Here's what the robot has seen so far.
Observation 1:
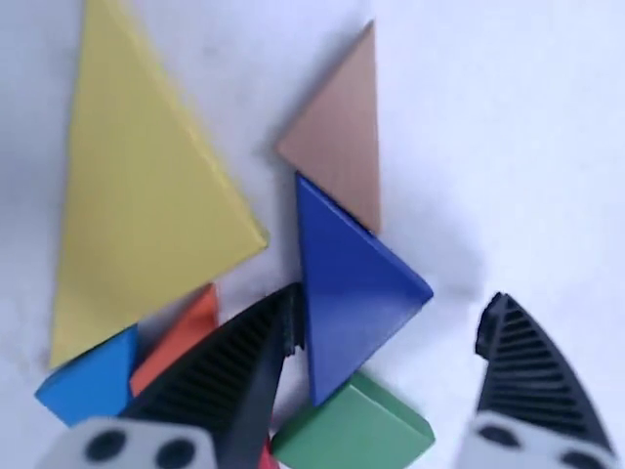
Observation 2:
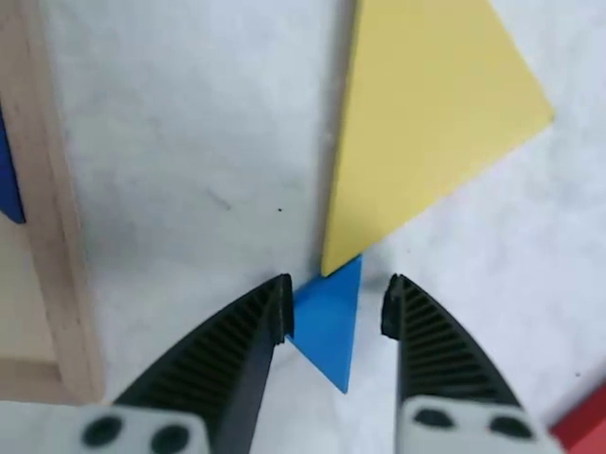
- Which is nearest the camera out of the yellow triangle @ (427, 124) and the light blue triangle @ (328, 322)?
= yellow triangle
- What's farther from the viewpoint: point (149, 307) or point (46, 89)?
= point (149, 307)
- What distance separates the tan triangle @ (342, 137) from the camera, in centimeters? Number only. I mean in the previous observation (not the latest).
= 9.9
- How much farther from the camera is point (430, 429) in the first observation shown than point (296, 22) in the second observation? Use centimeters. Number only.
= 3.5
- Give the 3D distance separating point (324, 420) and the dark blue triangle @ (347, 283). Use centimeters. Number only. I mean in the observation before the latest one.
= 4.5
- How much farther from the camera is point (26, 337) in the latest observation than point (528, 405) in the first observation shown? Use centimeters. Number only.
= 5.0
